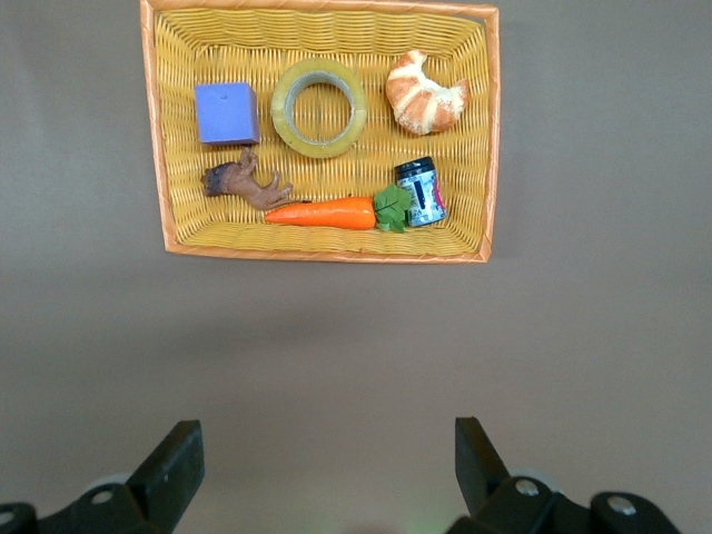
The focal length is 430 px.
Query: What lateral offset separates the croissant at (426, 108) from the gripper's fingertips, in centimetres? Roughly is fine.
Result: Right by 9 cm
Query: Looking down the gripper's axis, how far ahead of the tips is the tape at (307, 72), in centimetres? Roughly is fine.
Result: 36 cm
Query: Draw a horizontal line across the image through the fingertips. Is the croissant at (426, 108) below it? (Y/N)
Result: N
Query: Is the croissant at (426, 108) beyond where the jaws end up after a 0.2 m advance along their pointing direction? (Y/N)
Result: Y
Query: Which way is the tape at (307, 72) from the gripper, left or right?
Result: Left
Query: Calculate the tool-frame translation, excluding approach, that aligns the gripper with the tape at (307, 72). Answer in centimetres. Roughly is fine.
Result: Left by 4 cm / up by 24 cm
